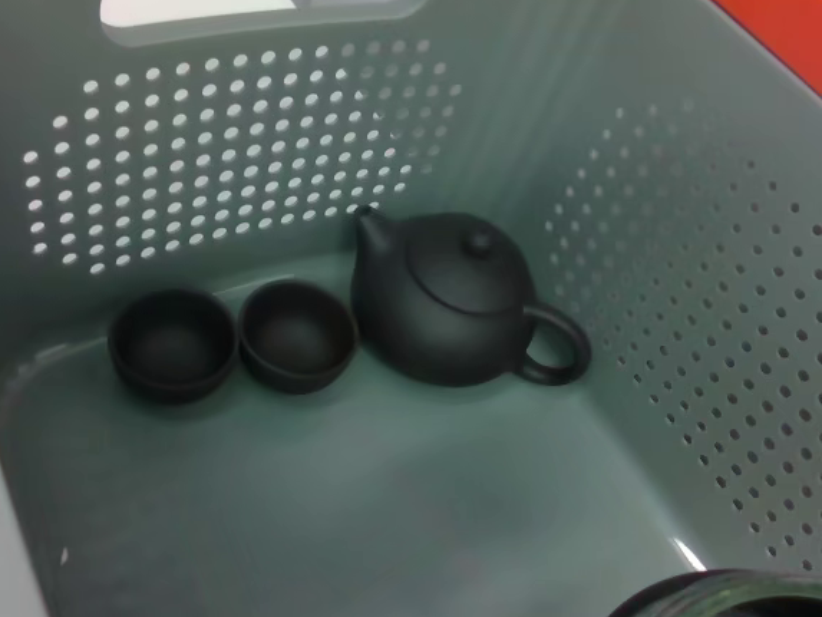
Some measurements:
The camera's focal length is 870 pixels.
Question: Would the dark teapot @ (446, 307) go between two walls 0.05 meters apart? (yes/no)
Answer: No

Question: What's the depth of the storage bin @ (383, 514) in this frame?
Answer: 0.334 meters

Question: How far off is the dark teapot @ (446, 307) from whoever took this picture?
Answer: 0.347 meters

